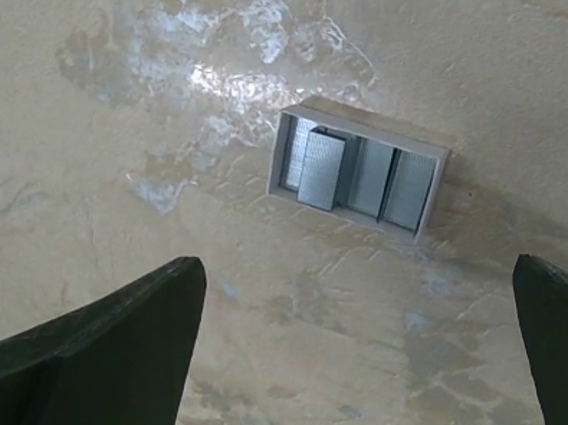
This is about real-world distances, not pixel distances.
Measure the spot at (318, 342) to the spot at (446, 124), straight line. Approximately 10.0cm
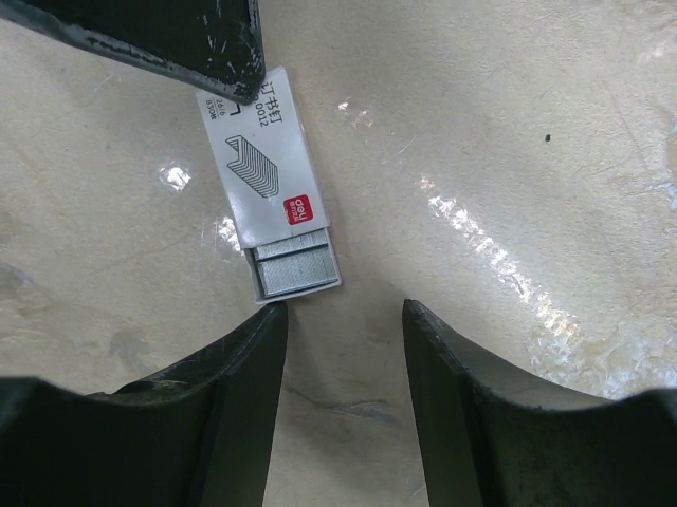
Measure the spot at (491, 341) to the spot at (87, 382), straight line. Approximately 15.6cm
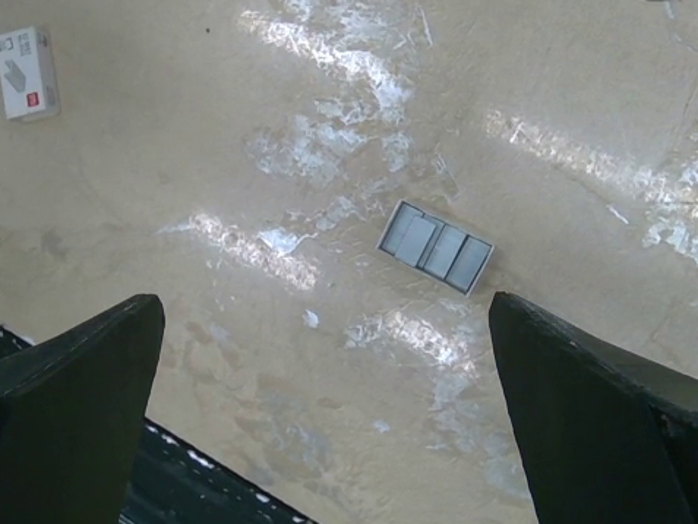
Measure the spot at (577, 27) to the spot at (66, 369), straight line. Approximately 27.9cm
